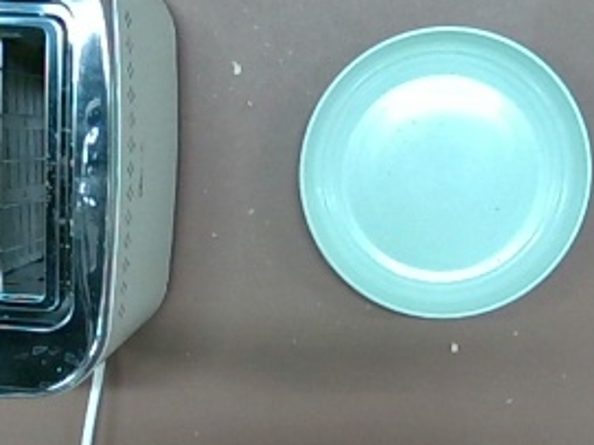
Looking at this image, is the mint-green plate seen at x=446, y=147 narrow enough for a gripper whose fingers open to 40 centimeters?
yes

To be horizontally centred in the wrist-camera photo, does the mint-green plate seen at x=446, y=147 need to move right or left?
left

